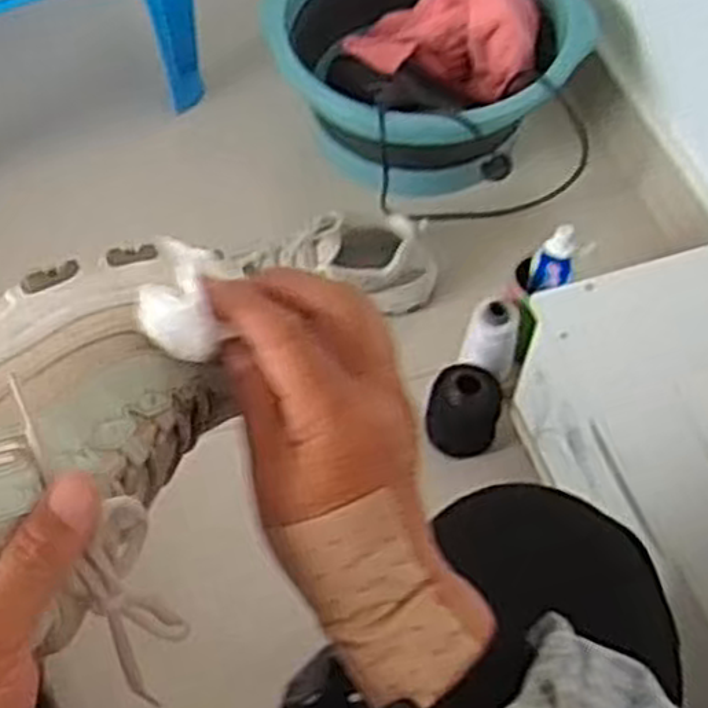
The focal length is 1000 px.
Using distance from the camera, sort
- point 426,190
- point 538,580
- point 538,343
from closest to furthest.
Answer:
1. point 538,580
2. point 538,343
3. point 426,190

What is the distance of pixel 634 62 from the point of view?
1.183m

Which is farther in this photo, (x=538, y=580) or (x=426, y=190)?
(x=426, y=190)

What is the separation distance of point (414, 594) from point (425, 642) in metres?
0.017

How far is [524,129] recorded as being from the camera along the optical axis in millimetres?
1176

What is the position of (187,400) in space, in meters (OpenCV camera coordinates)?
(-0.067, 0.019, 0.397)

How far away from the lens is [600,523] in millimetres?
576

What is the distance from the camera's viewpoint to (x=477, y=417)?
3.317 ft

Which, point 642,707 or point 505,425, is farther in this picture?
point 505,425

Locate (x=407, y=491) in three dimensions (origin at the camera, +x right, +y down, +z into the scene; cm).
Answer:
(1.9, 5.0, 36.7)

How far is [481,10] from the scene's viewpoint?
114.7cm

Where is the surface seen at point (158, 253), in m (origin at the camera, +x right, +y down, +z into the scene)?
(-0.078, -0.040, 0.392)

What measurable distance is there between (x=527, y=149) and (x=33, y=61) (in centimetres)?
70.5

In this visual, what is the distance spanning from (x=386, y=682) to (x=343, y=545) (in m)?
0.051

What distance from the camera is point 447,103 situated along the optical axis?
123.3cm

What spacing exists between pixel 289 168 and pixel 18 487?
4.323 ft

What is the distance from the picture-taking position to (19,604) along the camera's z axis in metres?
0.303

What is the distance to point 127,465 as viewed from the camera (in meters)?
0.367

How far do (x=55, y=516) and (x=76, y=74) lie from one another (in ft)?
4.017

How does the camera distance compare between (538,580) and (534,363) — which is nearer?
(538,580)

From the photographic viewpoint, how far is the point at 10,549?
31.4 cm

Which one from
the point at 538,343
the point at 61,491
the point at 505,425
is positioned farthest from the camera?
the point at 505,425
